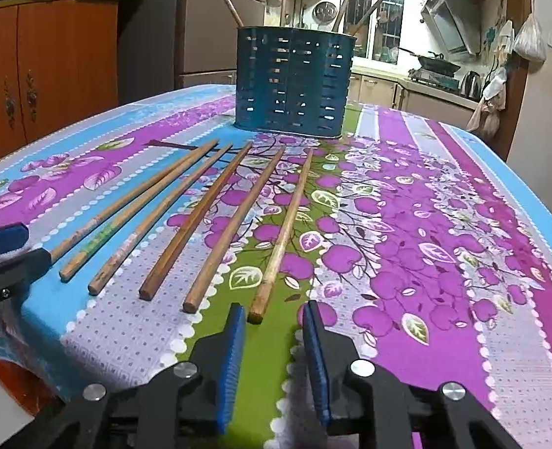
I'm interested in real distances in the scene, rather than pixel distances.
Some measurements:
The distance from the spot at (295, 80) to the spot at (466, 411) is 37 centimetres.
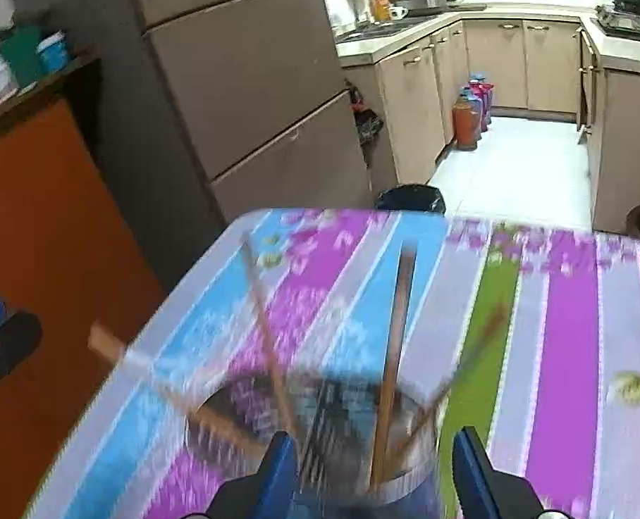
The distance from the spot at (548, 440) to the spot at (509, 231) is 31 centimetres.
